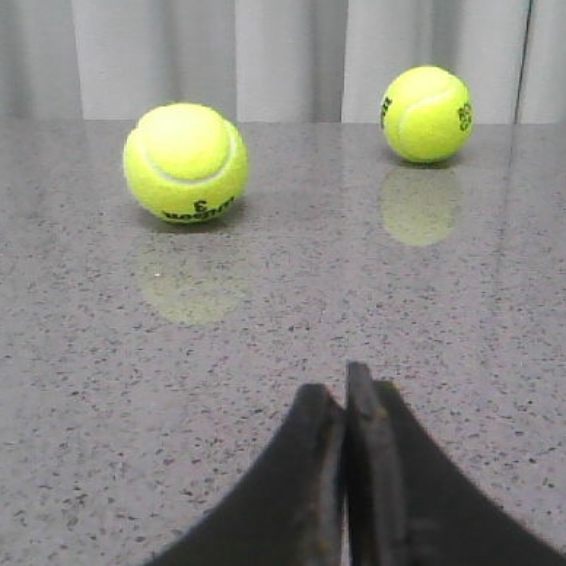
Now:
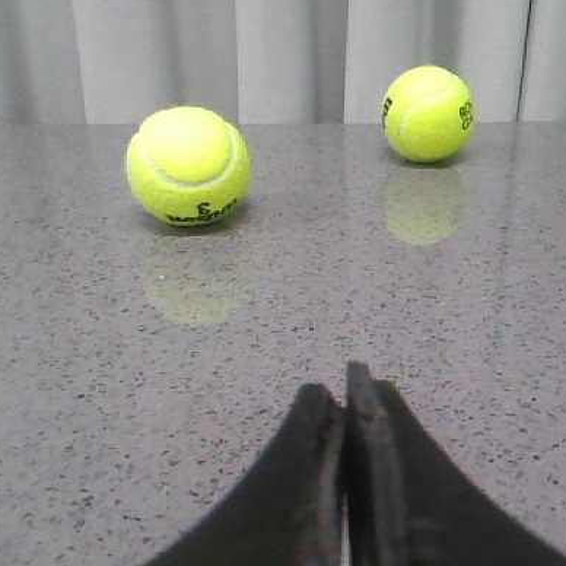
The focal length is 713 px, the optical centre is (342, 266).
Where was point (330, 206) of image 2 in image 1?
[327, 205]
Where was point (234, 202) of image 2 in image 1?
[231, 200]
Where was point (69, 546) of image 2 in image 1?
[61, 544]
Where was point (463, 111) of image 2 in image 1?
[461, 112]
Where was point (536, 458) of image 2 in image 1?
[531, 461]
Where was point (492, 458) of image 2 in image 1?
[488, 461]
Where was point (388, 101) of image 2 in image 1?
[387, 101]
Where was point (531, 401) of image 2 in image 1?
[527, 404]
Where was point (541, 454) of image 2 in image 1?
[537, 457]
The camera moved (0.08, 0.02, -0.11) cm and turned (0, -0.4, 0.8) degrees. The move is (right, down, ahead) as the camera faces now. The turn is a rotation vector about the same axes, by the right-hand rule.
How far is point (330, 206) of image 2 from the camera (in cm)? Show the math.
Match in image 1: (327, 205)
Lens distortion: small
Without the rotation = (327, 205) rotated by (0, 0.4, -0.8) degrees = (331, 205)
Disparity in x = 331 - 330 = 1 px, too small to triangulate
Depth by eye ≈ 45.8 cm
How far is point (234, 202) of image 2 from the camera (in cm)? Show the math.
Match in image 1: (231, 200)
Lens distortion: small
Without the rotation = (231, 200) rotated by (0, 0.4, -0.8) degrees = (235, 202)
Disparity in x = 235 - 234 = 1 px, too small to triangulate
Depth by eye ≈ 41.6 cm
